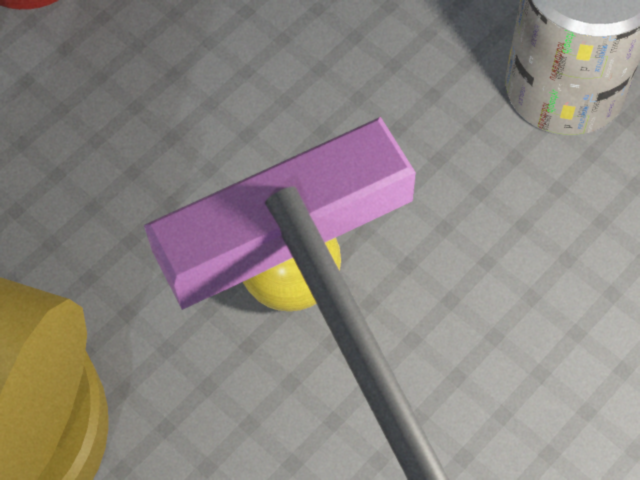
The estimated depth of the surface at [353, 283] from the camera is 72.4cm.
The estimated depth of the surface at [573, 28] from the camera is 66.9cm.
The estimated depth of the surface at [175, 315] from the camera is 71.8cm.
The estimated depth of the surface at [636, 246] from the camera is 73.0cm.
The estimated depth of the surface at [80, 425] from the camera is 65.4cm.
The estimated depth of the surface at [291, 35] from the camera is 80.1cm.
distance from the surface at [80, 425] to the surface at [291, 35] is roughly 28.9cm
